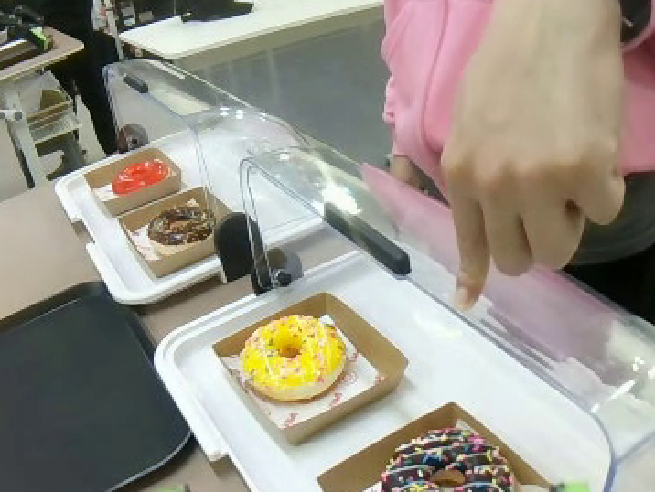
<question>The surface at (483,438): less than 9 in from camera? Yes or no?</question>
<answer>No</answer>
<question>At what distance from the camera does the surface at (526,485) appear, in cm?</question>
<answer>43.4 cm</answer>
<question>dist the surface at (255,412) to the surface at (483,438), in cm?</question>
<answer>20.3 cm</answer>
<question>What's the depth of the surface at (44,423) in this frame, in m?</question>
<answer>0.632 m</answer>
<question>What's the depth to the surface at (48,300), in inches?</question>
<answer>31.8 in</answer>
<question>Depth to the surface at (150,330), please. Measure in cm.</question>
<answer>72.9 cm</answer>
